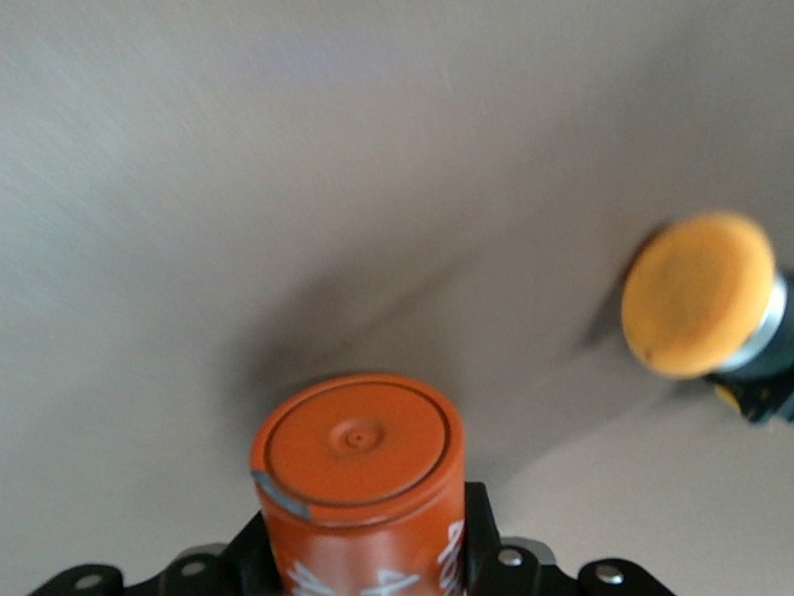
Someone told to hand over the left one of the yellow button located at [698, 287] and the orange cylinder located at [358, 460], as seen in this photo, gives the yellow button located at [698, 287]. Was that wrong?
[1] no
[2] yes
2
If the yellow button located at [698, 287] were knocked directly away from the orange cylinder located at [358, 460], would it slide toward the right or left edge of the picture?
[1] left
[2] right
2
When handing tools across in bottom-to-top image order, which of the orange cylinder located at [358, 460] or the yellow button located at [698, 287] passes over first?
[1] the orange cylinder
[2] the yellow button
1
